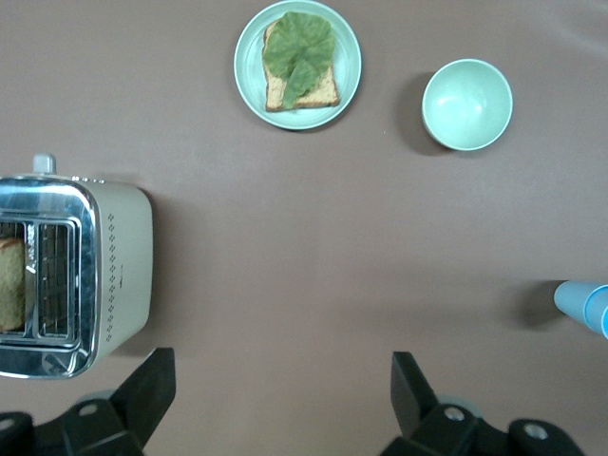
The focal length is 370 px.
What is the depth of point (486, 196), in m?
0.612
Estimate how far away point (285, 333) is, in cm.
62.8
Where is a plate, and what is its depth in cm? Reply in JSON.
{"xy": [350, 65], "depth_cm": 58.5}
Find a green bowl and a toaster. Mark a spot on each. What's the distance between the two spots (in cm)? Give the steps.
Green bowl: at (465, 105), depth ≈ 59.0 cm
Toaster: at (75, 275), depth ≈ 44.3 cm
Offset in the image plane ≈ 59.5 cm
Depth offset = 59.0 - 44.3 = 14.7 cm
Distance = √(offset in the image plane² + depth offset²) = √(59.5² + 14.7²) = 61.3 cm
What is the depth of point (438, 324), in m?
0.627
